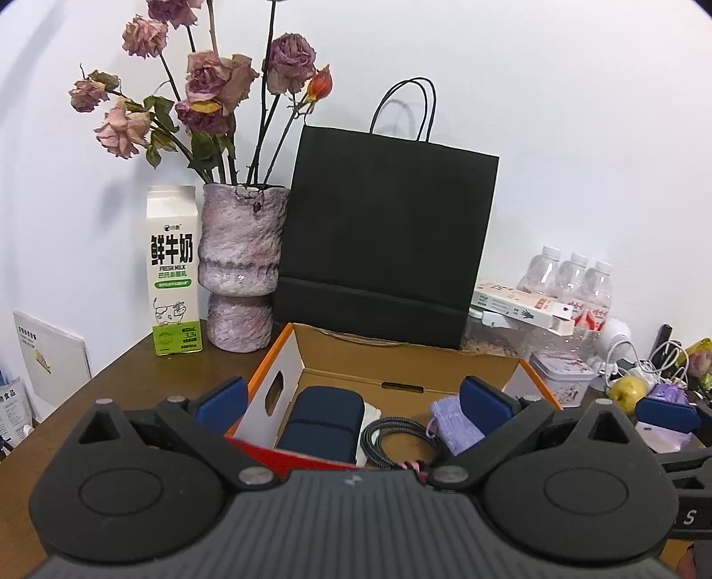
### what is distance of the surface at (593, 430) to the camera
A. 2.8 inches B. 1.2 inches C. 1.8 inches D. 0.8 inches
A

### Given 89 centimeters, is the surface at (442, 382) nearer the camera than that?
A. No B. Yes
B

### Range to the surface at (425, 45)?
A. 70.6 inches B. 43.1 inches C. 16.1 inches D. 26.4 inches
C

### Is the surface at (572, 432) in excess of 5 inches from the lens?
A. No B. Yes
A

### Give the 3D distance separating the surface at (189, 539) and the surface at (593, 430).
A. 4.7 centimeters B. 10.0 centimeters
B

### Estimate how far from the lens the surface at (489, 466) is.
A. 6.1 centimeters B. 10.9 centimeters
A

